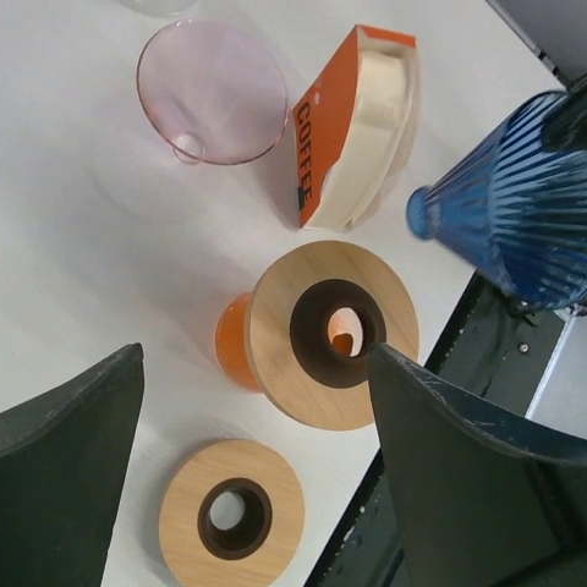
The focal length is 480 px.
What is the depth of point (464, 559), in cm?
8.2
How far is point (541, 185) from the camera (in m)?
0.234
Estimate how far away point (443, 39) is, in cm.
57.4
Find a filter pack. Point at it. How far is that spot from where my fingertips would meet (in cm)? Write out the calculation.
Where the fingertips would meet: pixel (255, 354), depth ≈ 14.9 cm
Filter pack: pixel (354, 129), depth ≈ 37.8 cm
Ahead = object depth − fingertip depth = 37.8 − 14.9 = 22.9 cm
Right of the fingertips ≈ 7.6 cm
Down from the fingertips ≈ -15.1 cm
Straight-line distance = √(ahead² + right² + down²) = √(22.9² + 7.6² + (-15.1)²) = 28.5 cm
